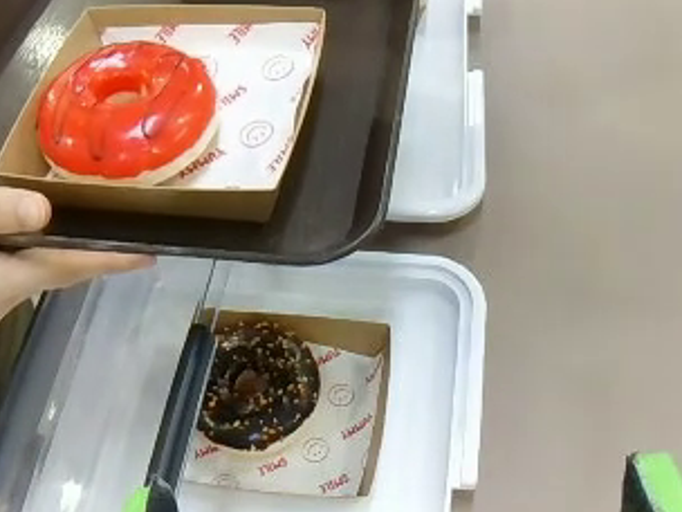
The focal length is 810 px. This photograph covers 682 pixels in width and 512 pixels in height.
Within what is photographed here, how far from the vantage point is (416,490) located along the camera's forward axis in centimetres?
50.5

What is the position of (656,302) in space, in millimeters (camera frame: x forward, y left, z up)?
(591, -241, -36)

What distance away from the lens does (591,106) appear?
2.383 feet

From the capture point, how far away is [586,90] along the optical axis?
2.430ft

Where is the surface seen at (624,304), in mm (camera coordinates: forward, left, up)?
(593, -215, -37)

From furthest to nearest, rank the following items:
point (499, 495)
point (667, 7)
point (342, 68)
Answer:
point (667, 7) → point (499, 495) → point (342, 68)

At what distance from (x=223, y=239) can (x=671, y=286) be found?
386mm

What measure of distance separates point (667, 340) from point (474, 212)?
0.610ft

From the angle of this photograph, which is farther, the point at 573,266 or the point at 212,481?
the point at 573,266

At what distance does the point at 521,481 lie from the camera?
20.18 inches

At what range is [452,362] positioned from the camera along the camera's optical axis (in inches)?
21.97

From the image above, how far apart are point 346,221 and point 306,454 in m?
0.208

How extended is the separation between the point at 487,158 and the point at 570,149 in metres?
0.076

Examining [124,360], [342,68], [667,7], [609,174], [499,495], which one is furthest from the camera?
[667,7]

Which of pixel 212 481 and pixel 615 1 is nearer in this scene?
pixel 212 481

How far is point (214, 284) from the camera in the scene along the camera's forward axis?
60.4cm

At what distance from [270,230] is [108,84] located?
112mm

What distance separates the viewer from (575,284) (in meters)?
0.606

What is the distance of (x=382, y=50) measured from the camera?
45.1 cm

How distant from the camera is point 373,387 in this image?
1.795ft

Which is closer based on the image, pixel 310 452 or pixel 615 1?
pixel 310 452

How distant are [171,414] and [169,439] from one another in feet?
0.040

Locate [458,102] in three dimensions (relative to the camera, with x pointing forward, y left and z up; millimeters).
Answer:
(719, -106, 138)
